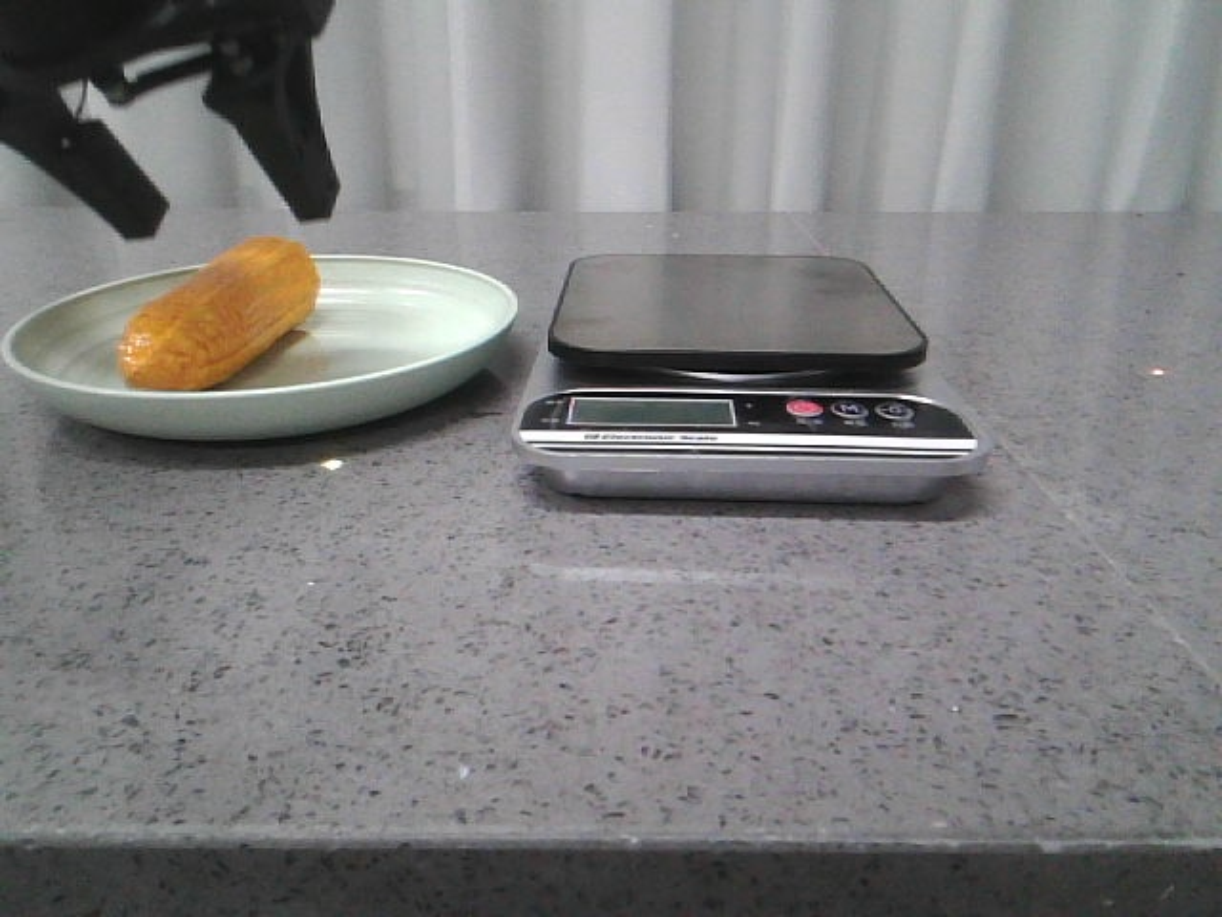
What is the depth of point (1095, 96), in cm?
78.0
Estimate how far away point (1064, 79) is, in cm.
78.9
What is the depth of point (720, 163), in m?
0.821
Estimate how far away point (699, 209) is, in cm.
83.7
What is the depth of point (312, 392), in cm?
30.8
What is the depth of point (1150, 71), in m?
0.720
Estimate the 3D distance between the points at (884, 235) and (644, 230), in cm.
22.8
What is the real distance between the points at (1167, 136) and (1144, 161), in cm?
2.4
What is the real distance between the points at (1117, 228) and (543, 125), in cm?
48.3
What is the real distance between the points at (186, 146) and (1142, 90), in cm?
76.1
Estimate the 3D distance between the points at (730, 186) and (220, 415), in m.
0.608
